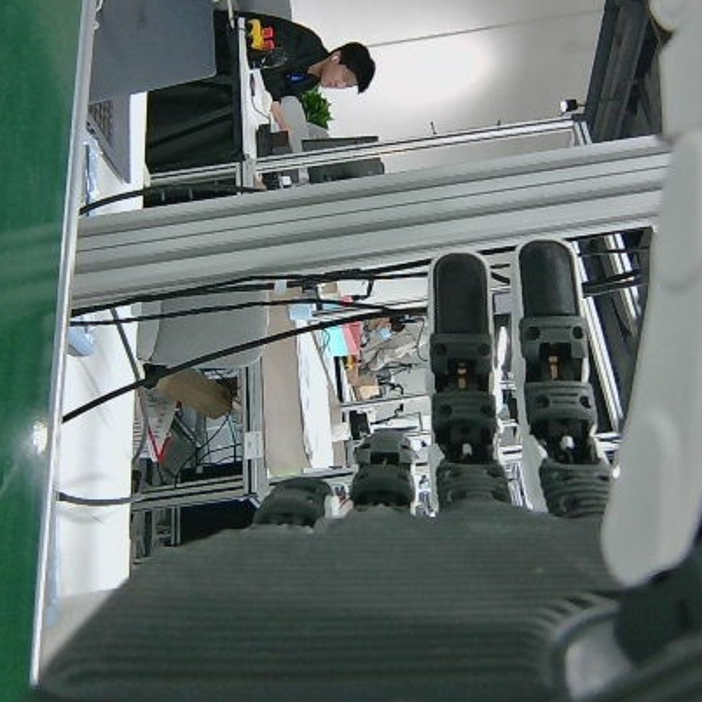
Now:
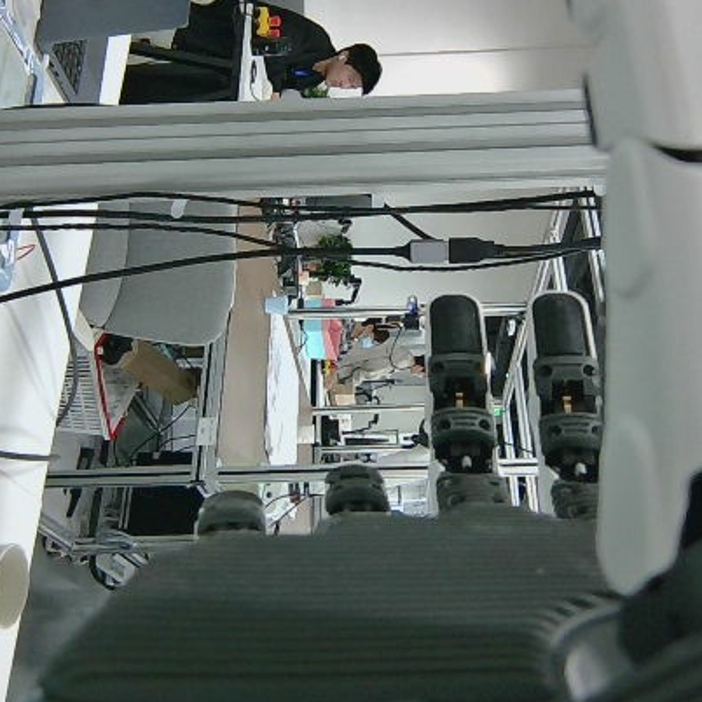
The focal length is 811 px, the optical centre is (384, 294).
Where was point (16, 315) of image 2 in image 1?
[87, 367]
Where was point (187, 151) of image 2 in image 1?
[284, 234]
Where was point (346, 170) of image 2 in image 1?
[429, 237]
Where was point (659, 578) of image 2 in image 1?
on the gripper
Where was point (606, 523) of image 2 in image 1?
on the gripper
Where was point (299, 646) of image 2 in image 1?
on the gripper
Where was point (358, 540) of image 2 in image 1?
on the gripper
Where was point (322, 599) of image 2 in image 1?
on the gripper
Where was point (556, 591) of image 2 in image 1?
on the gripper
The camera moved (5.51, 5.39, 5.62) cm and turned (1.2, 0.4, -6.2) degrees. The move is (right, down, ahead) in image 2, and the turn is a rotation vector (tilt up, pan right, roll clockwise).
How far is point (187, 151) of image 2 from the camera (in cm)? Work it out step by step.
In image 1: (284, 234)
Lens distortion: small
With the camera's turn undone = (284, 234) rotated by (-1.2, -0.4, 6.2) degrees = (285, 240)
Parallax in x = 285 − 187 = 98 px
Pixels from centre = 285 − 384 = -99 px
Depth = (focal length × move right − pixels from centre × move ahead) / parallax = (811 × 5.51 − (-99) × 5.62) / 98 = (4468.61 − (-556.38)) / 98 = 5024.99 / 98 = 51.3 cm
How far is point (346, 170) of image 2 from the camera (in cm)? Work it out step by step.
In image 1: (429, 237)
Lens distortion: small
With the camera's turn undone = (429, 237) rotated by (-1.2, -0.4, 6.2) degrees = (428, 259)
Parallax in y = 259 − 170 = 89 px
Pixels from centre = 259 − 294 = -35 px
Depth = (focal length × move down − pixels from centre × move ahead) / parallax = (811 × 5.39 − (-35) × 5.62) / 89 = (4371.29 − (-196.7)) / 89 = 4567.99 / 89 = 51.3 cm
